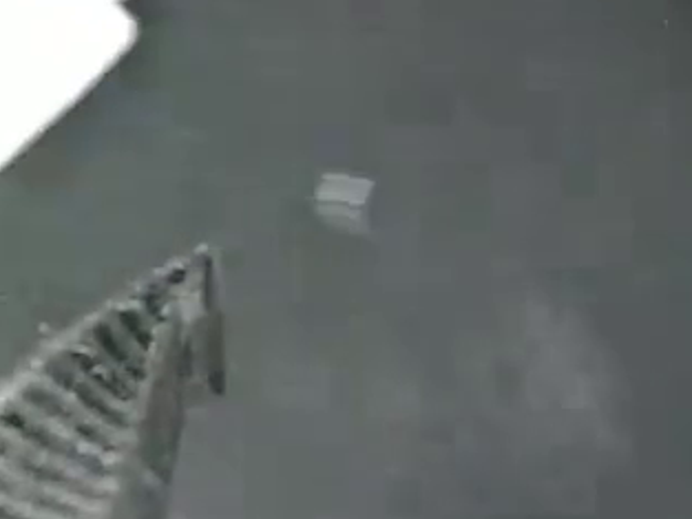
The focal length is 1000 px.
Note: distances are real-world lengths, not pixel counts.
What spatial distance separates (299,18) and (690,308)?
122mm

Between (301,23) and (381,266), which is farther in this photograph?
(381,266)

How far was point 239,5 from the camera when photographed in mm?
224

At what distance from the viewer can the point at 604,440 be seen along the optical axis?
270 millimetres

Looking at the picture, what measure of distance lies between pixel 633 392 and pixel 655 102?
7.5 centimetres

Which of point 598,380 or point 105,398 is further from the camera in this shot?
point 598,380

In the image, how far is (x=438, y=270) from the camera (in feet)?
0.82

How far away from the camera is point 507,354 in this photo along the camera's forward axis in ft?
0.85

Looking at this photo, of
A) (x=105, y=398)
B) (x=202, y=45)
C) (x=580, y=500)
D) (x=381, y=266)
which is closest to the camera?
(x=105, y=398)

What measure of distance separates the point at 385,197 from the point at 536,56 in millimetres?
49

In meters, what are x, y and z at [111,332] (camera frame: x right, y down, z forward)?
(-0.026, 0.008, 0.111)

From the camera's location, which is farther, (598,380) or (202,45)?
(598,380)

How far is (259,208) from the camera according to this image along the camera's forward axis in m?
0.24

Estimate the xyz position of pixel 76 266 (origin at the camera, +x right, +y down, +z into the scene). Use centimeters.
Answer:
(-6.5, 0.2, 24.2)

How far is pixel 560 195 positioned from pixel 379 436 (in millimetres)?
77

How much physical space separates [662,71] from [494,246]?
5.7cm

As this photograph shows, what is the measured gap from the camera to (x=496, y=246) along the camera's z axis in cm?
24.9

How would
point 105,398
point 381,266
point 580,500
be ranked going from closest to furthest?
point 105,398
point 381,266
point 580,500

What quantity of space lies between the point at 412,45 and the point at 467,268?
0.06 m

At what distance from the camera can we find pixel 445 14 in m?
0.23

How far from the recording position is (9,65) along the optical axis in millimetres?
218

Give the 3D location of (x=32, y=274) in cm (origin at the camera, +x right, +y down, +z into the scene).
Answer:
(-7.6, 0.4, 24.2)

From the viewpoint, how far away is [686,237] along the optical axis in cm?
25.2
